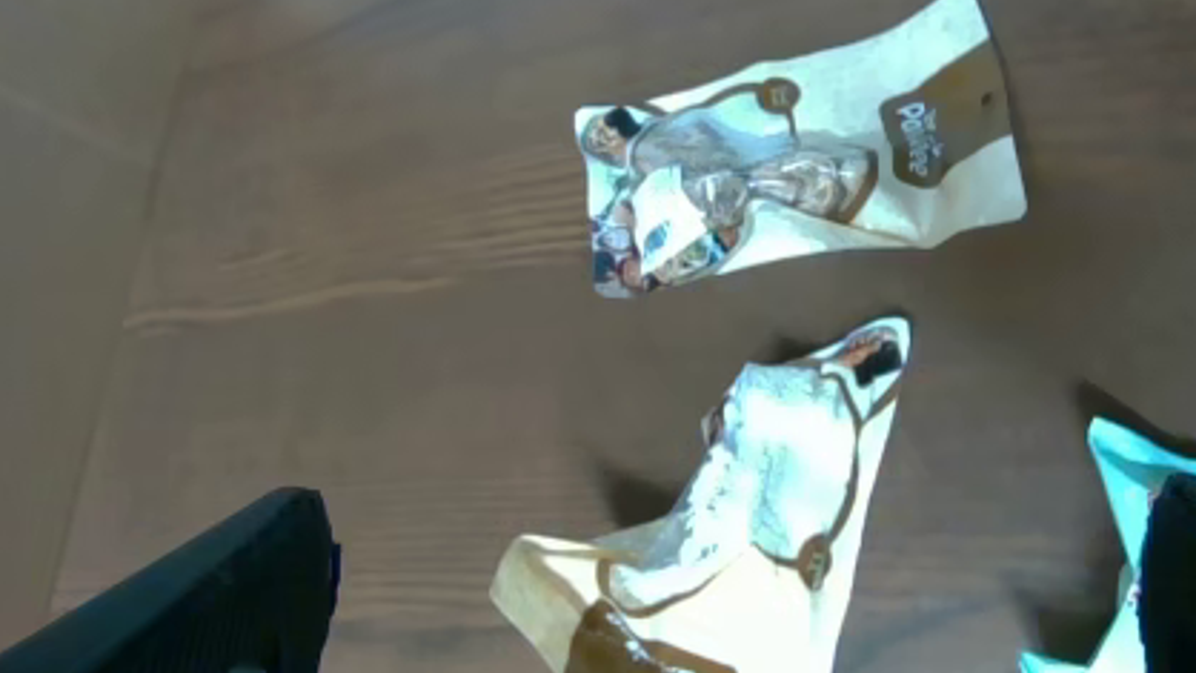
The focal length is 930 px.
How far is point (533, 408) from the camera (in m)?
0.502
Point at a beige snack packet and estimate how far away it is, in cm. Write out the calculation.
Location: (839, 150)
Endpoints: (592, 229), (1006, 95)
Size in pixels = sqrt((1006 - 592)**2 + (229 - 95)**2) = 435 px
Physical size ~ 21.5 cm
Depth = focal length * physical size / size in pixels = 930 * 21.5 / 435 = 46.0 cm
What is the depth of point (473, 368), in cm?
52.8
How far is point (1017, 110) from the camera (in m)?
0.458
